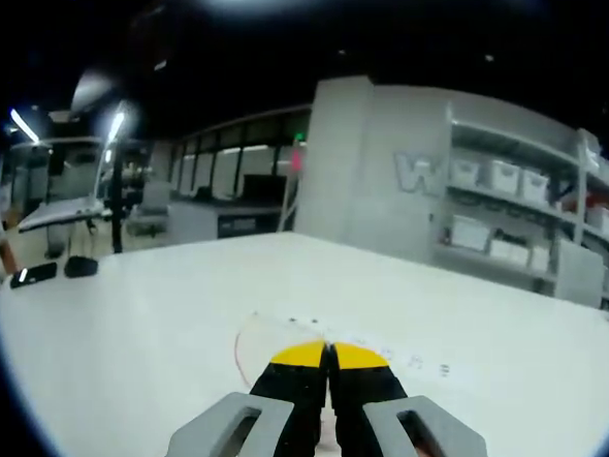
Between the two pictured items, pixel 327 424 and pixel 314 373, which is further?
pixel 327 424

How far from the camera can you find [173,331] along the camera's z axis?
0.764 feet

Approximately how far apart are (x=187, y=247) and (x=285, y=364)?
64.0 centimetres

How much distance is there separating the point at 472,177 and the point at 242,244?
197.1cm

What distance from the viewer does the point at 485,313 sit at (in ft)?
1.148

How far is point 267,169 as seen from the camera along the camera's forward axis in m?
3.596

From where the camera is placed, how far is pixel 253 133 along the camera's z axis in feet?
12.214

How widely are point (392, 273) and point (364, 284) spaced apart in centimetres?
16.6

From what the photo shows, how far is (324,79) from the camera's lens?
2513 mm

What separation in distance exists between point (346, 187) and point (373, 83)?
1532 mm

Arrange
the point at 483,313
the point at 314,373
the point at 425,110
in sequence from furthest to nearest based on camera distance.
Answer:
1. the point at 425,110
2. the point at 483,313
3. the point at 314,373

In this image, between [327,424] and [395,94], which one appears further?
[395,94]

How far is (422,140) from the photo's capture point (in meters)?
2.160

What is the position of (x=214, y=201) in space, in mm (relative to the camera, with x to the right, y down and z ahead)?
(-1037, -321, 2353)

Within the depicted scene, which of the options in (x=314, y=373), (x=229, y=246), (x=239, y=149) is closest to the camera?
(x=314, y=373)

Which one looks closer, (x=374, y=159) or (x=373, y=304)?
(x=373, y=304)

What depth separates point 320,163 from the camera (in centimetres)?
258.9

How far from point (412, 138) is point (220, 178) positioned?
3470mm

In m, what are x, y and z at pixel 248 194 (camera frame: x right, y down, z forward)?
(-0.793, -0.475, 2.996)

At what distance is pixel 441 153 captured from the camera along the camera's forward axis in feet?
6.786

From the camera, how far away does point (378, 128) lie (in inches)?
94.40

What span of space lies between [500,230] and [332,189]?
204.8 cm

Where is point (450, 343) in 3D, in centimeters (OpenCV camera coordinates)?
(23.2, 18.3, 25.7)
